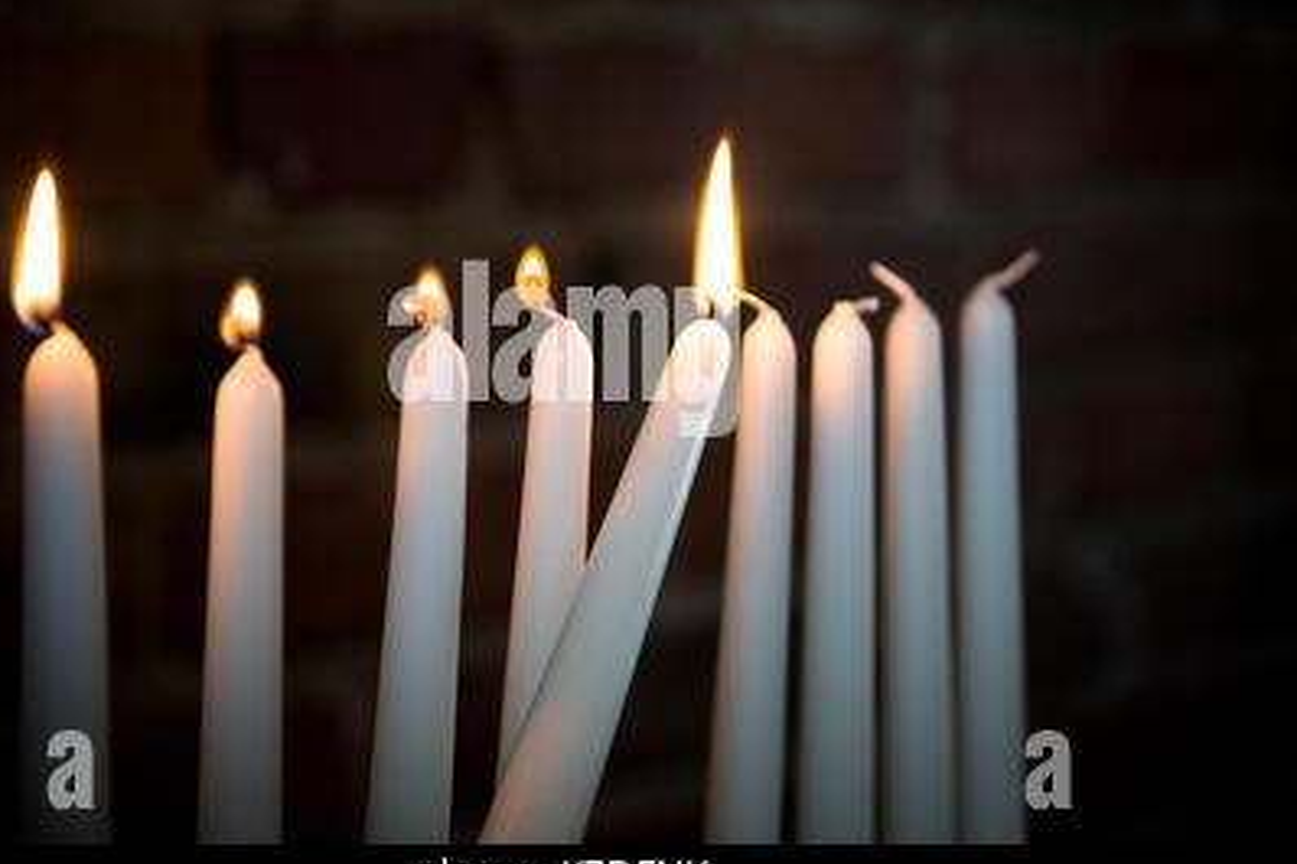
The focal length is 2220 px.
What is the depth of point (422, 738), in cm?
55.2
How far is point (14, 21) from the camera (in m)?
0.745
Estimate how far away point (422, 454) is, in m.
0.546
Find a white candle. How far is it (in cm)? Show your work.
Location: (620, 578)
Edges: (529, 839), (718, 154)
Apparent span = √((718 − 529)² + (839 − 154)²) = 711 px
Physical span ≈ 16.8 cm
Depth = focal length × physical span ÷ apparent span = 2220 × 16.8 ÷ 711 = 52.5 cm
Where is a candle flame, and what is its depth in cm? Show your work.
Location: (718, 239)
Edges: (718, 311), (725, 138)
Apparent span = √((725 − 718)² + (311 − 138)²) = 173 px
Physical span ≈ 4.4 cm
Depth = focal length × physical span ÷ apparent span = 2220 × 4.4 ÷ 173 = 56.5 cm
